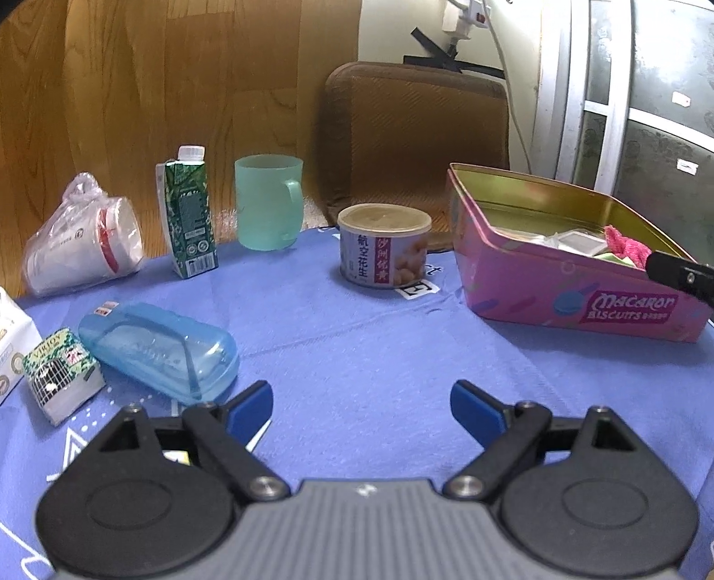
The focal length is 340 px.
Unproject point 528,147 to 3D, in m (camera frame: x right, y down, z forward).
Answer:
(0.365, -0.312, 0.611)

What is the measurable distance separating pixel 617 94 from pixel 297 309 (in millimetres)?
639

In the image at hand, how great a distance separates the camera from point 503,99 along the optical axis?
19.38 inches

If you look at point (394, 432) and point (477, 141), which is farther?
point (477, 141)

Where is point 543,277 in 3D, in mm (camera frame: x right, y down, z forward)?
(140, -10, 226)

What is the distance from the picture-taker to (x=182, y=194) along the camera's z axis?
284 millimetres

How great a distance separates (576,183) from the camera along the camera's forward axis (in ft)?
1.907

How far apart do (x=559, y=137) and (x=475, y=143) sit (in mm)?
248

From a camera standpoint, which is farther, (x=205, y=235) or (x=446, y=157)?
(x=446, y=157)

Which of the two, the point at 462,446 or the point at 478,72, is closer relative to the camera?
the point at 462,446

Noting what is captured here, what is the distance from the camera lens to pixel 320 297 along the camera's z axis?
0.280 m

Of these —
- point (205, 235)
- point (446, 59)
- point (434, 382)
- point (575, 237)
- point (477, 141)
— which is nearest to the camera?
point (434, 382)

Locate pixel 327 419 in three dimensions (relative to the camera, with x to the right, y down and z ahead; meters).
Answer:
(-0.016, 0.070, 0.174)

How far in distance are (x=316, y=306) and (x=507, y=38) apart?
620 mm

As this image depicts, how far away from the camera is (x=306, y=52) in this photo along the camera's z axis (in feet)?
1.212

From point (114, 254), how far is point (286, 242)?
198 millimetres

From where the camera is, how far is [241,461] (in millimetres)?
64

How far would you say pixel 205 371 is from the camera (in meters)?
0.175

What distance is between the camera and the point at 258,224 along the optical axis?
1.167 feet

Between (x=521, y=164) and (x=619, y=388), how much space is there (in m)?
0.581

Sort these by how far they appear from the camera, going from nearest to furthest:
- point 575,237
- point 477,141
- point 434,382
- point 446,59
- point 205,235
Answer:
point 434,382, point 205,235, point 575,237, point 446,59, point 477,141

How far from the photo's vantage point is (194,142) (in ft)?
1.231

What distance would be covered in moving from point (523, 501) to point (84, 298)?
0.397 meters
